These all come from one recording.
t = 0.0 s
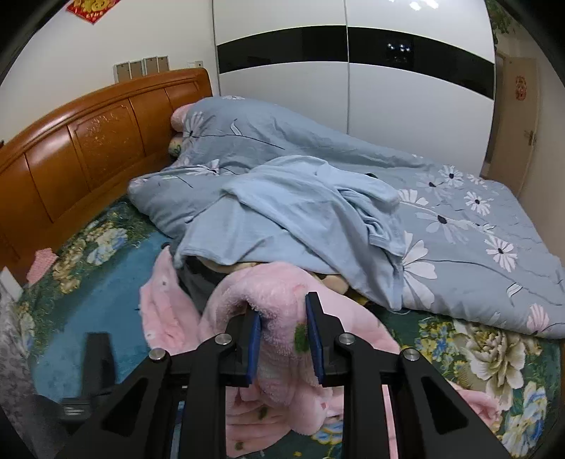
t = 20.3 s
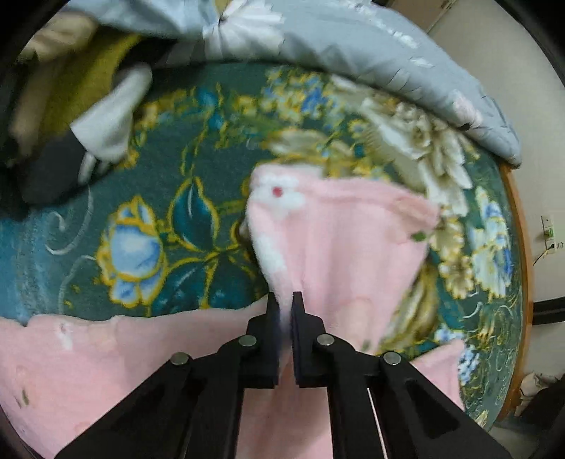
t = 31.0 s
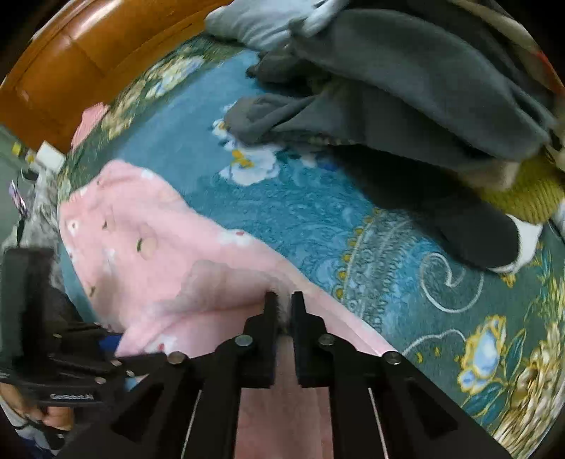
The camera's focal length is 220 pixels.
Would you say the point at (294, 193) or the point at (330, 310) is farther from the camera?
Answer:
the point at (294, 193)
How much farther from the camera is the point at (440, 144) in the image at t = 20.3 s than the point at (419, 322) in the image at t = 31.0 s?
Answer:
9.2cm
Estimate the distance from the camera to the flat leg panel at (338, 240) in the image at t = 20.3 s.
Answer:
15.4cm
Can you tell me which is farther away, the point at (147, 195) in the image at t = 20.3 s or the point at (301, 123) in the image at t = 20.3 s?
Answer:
the point at (301, 123) in the image at t = 20.3 s
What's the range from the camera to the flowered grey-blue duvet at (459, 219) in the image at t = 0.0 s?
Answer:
50.7cm
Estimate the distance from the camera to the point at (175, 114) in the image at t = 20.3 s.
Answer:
18.1cm
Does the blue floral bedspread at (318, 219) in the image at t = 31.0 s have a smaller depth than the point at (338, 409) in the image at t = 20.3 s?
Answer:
no
